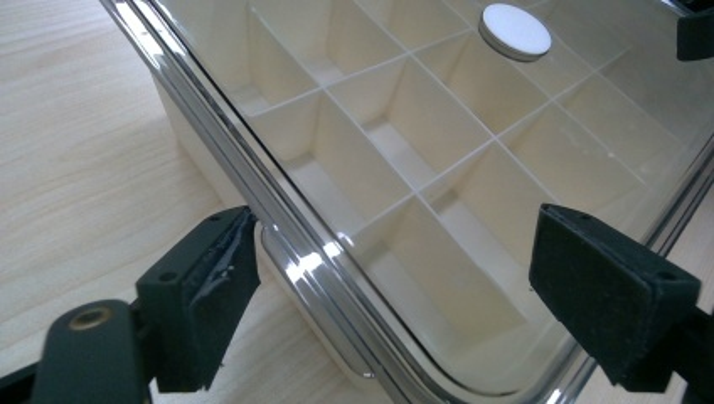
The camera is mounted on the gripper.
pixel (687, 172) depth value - 142 mm
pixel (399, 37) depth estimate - 255 mm
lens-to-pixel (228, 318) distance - 78 mm
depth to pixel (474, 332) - 163 mm
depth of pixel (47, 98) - 183 mm
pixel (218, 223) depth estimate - 85 mm
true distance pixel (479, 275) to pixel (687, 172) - 92 mm
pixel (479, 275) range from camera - 141 mm
